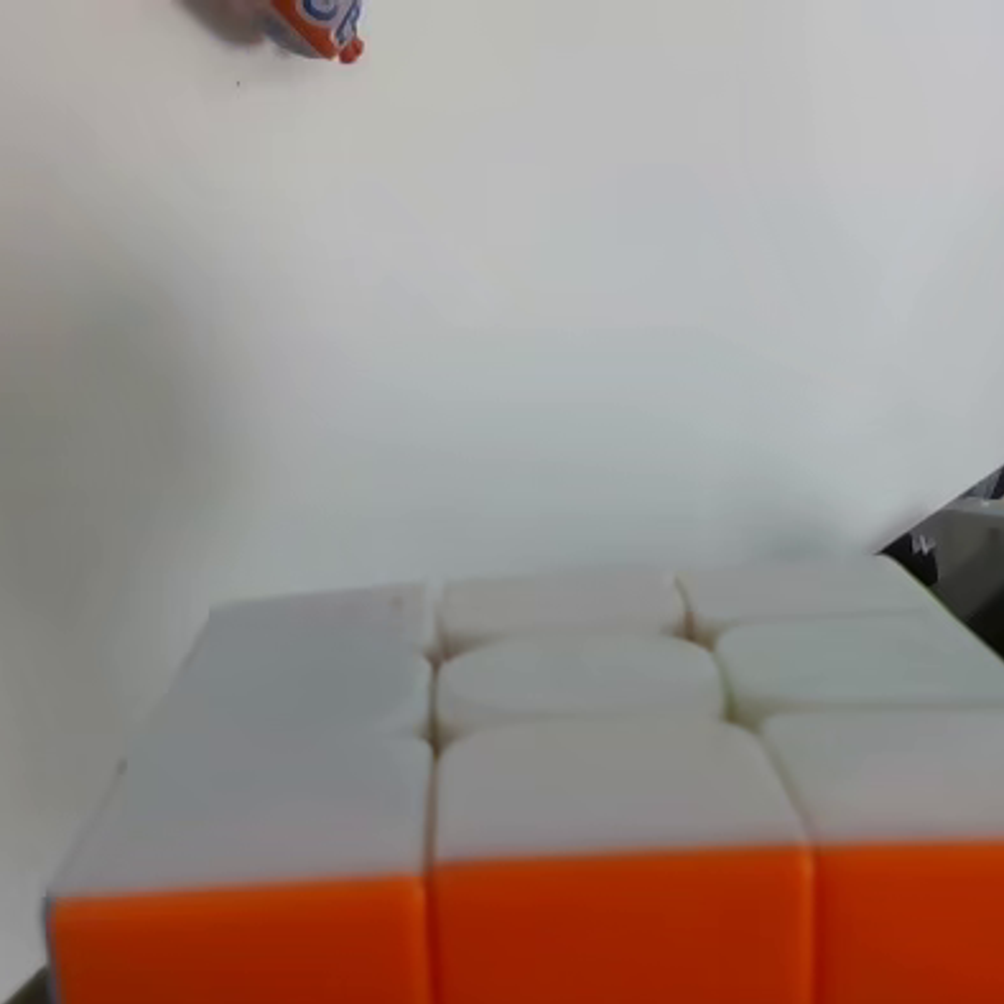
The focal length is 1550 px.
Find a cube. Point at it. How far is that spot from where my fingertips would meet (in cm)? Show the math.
Where the fingertips would meet: at (590, 976), depth ≈ 12.0 cm
Cube: at (623, 865), depth ≈ 7.2 cm
Forward = object depth − fingertip depth = 7.2 − 12.0 = -4.8 cm
Right of the fingertips ≈ 0.0 cm
Down from the fingertips ≈ -1.6 cm
Distance = √(forward² + right² + down²) = √((-4.8)² + 0.0² + (-1.6)²) = 5.1 cm
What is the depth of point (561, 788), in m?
0.08
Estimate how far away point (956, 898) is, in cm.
7.4
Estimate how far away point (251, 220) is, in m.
0.37
